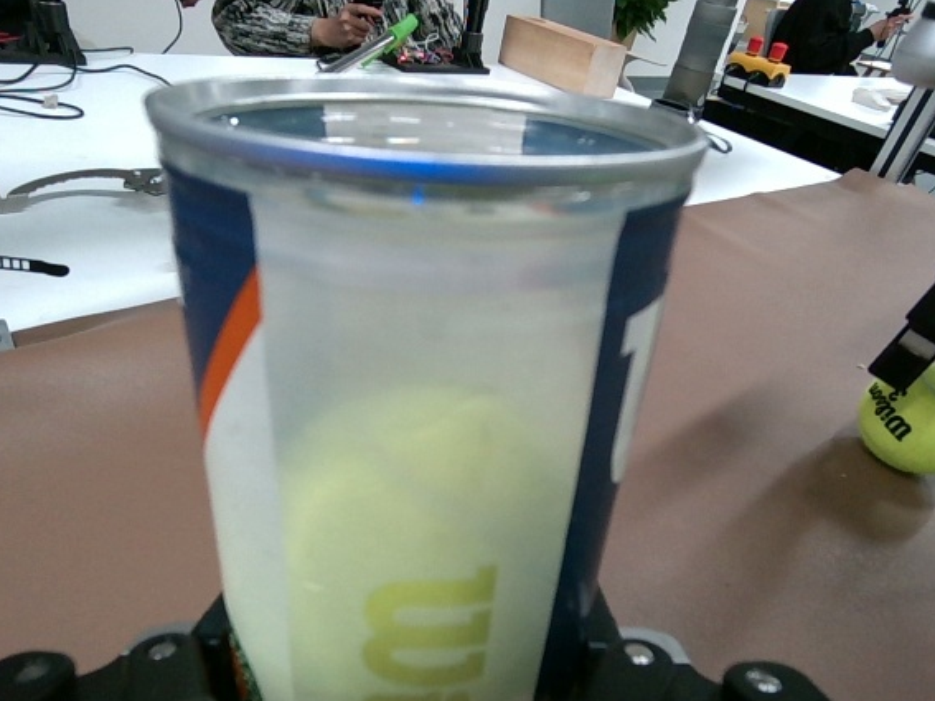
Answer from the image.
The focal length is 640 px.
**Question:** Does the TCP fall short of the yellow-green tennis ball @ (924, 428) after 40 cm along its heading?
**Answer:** no

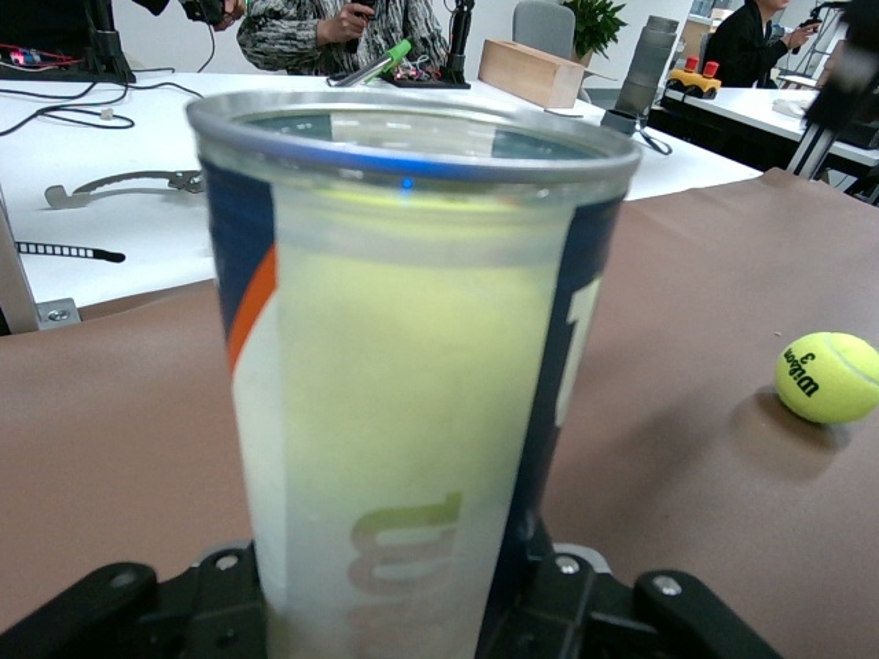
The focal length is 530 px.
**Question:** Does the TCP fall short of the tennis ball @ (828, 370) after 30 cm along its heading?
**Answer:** no

